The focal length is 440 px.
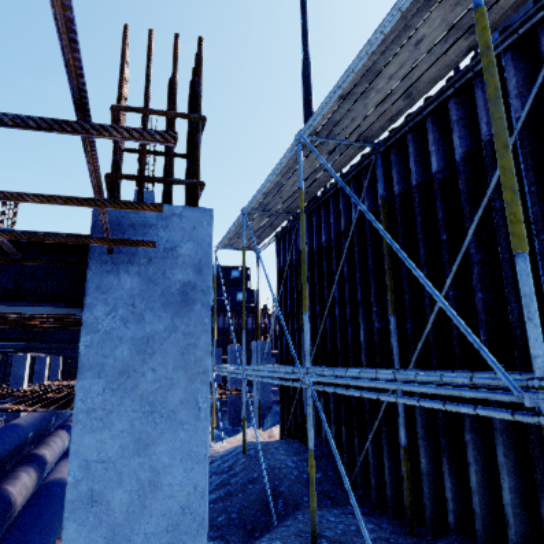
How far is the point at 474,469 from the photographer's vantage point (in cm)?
583

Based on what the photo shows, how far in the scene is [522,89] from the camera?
5.24m

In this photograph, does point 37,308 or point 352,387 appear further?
point 352,387

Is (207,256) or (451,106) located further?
(451,106)

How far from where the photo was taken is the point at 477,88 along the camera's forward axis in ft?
19.2

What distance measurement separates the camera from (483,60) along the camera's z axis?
11.5 ft

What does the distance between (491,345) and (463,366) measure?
0.56 metres

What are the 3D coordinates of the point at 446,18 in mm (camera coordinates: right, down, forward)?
(1987, -2935, 5049)

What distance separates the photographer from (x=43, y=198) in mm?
1235

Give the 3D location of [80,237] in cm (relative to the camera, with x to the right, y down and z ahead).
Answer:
(-77, -14, 168)

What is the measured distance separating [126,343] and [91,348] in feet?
0.52

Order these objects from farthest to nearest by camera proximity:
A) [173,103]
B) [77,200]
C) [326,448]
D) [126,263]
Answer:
[326,448] → [173,103] → [126,263] → [77,200]

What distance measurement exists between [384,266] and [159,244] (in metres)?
6.25

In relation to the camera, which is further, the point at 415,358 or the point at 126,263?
the point at 415,358

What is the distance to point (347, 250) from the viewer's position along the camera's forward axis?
929cm

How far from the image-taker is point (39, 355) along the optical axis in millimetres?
22527

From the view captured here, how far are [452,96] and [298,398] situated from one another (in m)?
7.98

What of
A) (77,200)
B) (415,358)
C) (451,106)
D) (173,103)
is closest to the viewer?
(77,200)

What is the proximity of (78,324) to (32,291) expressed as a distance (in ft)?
12.8

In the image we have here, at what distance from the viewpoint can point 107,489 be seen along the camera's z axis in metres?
1.89

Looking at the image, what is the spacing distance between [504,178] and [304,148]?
17.0ft

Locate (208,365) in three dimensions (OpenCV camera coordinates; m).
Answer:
(-0.31, 0.44, 2.12)

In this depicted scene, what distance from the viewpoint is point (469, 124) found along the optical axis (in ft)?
20.1
